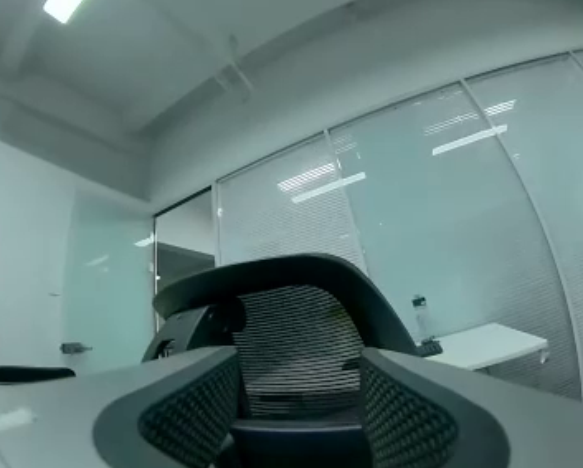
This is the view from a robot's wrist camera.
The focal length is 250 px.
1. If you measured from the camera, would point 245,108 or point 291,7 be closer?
Point 291,7 is in front.
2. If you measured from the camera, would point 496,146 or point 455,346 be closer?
Point 455,346 is in front.
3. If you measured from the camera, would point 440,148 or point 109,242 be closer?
Point 440,148 is in front.
